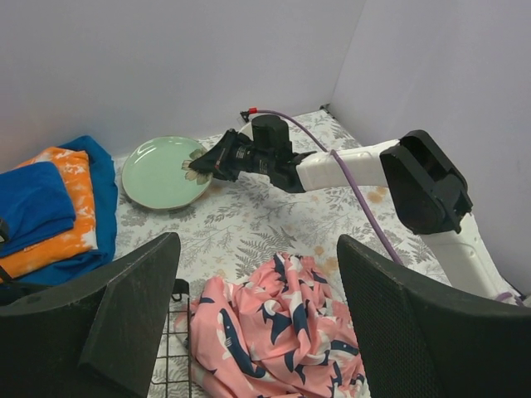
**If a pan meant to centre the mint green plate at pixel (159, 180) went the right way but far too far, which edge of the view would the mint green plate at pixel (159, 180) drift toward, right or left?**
Right.

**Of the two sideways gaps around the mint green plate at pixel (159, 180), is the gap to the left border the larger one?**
No.

